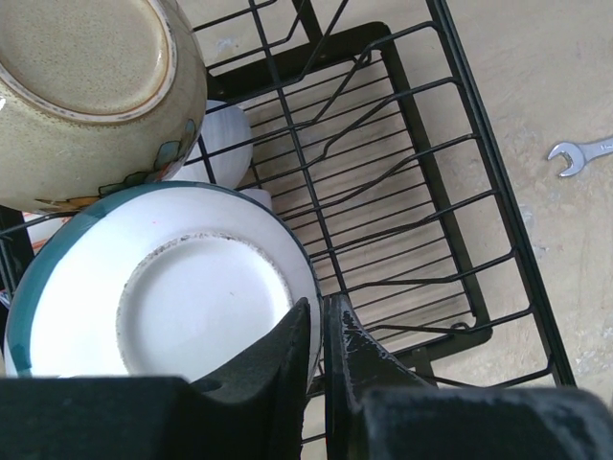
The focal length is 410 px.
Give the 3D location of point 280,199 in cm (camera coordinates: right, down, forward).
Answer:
(-2.5, -3.0, 41.3)

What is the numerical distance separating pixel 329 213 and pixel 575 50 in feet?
0.937

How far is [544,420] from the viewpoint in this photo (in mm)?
30

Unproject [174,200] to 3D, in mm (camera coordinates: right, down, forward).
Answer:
(-44, -10, 142)

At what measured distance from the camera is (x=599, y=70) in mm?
368

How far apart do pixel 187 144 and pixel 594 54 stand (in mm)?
401

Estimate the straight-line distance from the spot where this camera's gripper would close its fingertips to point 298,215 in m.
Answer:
0.232

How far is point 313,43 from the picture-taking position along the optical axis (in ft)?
1.106

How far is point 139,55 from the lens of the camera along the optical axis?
14.9 centimetres

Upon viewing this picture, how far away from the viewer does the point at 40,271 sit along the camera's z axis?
0.127m

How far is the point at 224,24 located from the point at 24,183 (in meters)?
0.346

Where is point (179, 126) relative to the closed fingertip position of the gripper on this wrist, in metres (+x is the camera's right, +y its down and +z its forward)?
(-0.055, -0.067, 0.018)

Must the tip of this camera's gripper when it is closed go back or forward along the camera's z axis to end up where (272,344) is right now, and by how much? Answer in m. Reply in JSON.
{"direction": "back", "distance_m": 0.049}

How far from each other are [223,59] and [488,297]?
0.357 meters

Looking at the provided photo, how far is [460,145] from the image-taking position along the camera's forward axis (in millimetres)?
388

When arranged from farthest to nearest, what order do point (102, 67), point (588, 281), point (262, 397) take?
point (588, 281)
point (102, 67)
point (262, 397)

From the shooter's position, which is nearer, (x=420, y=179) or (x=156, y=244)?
(x=156, y=244)

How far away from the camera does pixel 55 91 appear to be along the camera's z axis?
0.445ft

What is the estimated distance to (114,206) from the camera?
0.457 ft

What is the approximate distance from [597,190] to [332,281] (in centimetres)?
26.7

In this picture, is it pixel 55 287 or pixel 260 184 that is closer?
pixel 55 287

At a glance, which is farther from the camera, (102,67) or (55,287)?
(102,67)

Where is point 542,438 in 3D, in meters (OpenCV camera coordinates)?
(0.018, 0.016, 0.029)

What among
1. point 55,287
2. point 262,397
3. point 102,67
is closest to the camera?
point 262,397

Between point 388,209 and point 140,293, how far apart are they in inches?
11.98

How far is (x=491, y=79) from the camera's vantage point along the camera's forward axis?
15.18 inches

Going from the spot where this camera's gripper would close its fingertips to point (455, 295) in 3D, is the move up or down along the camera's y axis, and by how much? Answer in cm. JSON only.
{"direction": "down", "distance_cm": 3.6}
